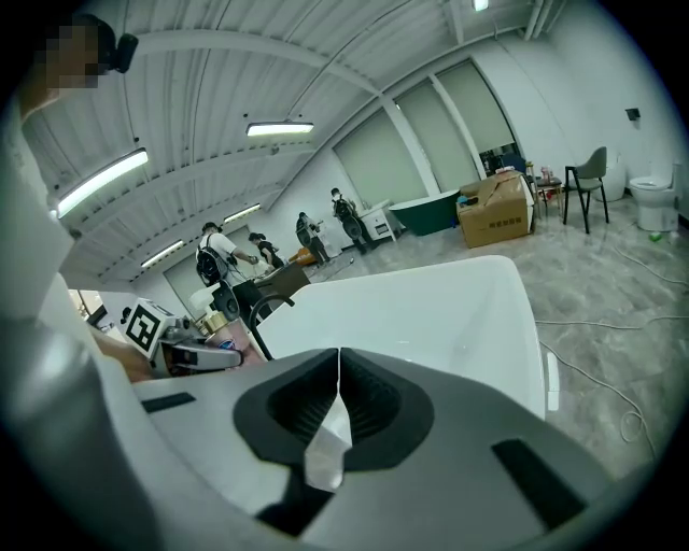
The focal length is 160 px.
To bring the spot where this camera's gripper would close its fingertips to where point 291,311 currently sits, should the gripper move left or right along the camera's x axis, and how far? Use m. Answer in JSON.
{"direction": "left", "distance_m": 0.420}

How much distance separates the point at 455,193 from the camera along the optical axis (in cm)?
204.3

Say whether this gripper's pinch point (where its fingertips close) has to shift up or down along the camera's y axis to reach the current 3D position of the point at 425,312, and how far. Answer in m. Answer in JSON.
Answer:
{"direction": "down", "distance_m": 0.166}

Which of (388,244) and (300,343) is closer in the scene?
(300,343)

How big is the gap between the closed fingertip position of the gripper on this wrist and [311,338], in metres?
1.332

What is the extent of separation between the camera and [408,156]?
2687mm

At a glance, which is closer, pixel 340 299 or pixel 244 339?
pixel 244 339

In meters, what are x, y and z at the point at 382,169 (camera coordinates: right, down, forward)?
(0.838, -2.176, 3.109)

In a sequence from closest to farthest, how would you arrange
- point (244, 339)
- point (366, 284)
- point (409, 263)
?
point (244, 339) → point (366, 284) → point (409, 263)

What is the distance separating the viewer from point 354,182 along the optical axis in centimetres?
362.7

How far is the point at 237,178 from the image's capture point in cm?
301.7

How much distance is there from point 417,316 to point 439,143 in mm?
3255

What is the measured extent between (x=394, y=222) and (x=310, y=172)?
2.688 meters

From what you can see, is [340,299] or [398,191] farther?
[398,191]

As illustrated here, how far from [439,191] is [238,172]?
4.163m

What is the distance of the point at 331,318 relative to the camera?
133.3 centimetres

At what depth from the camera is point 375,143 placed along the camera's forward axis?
288.1cm

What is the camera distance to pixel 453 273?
0.652m

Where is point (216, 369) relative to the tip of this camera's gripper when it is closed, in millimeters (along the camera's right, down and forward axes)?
(-169, 84, 66)

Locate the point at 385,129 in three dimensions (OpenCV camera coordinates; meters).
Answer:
(0.851, -2.843, 2.609)

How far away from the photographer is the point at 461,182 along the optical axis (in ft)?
7.965

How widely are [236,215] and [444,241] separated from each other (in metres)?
5.142

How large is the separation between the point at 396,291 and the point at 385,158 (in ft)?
10.730

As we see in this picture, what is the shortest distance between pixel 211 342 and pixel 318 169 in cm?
463.4

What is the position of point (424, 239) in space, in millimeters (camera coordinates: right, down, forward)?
(1363, -535, 2549)

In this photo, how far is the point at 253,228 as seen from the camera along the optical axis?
4.818 meters

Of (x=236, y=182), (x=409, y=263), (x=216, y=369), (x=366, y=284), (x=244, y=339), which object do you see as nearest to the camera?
(x=216, y=369)
